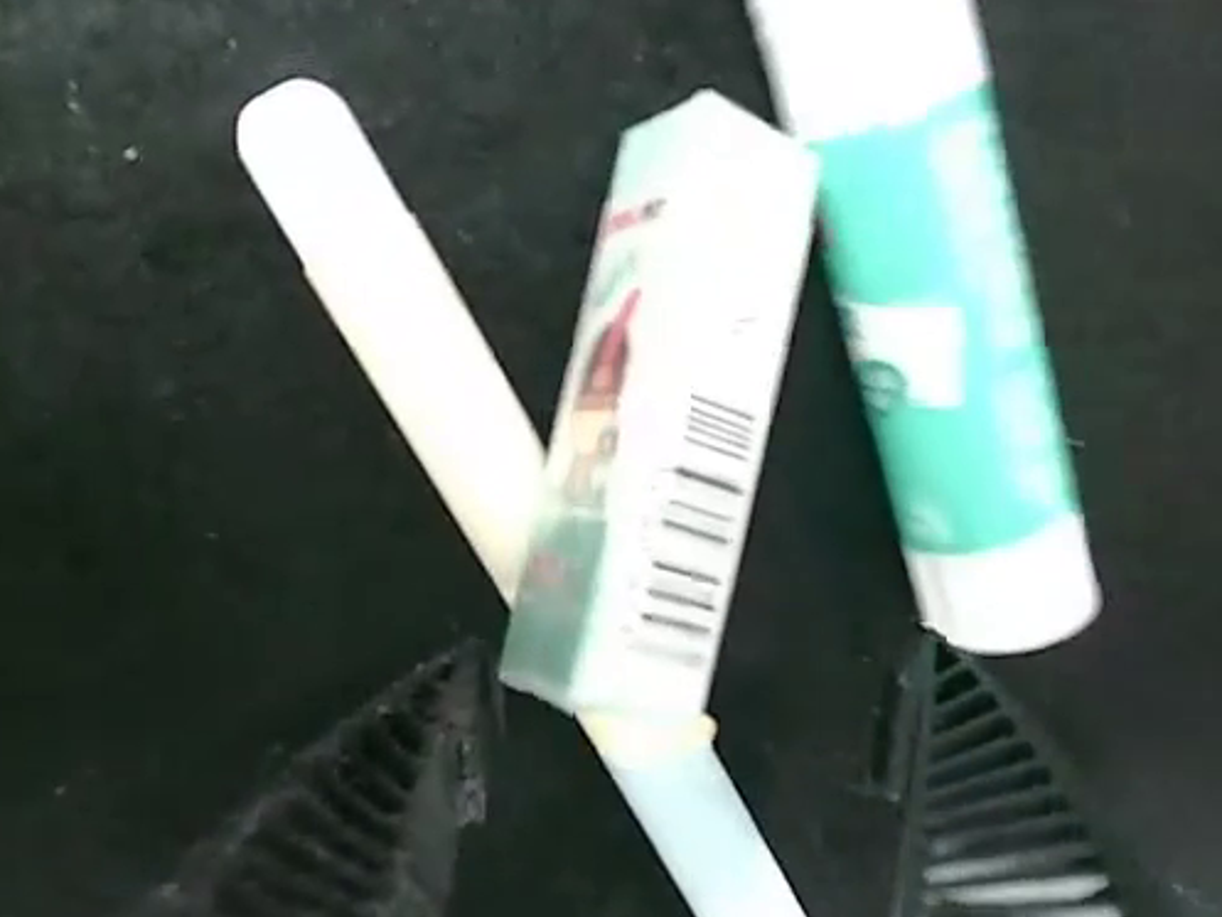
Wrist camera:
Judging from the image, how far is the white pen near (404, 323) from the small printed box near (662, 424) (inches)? I'd say 1.2 in.
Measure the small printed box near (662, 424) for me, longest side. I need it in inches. It measures roughly 2.3 in.
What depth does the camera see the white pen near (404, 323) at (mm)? 114 mm.
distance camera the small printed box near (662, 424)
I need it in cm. Estimated at 10.4 cm.
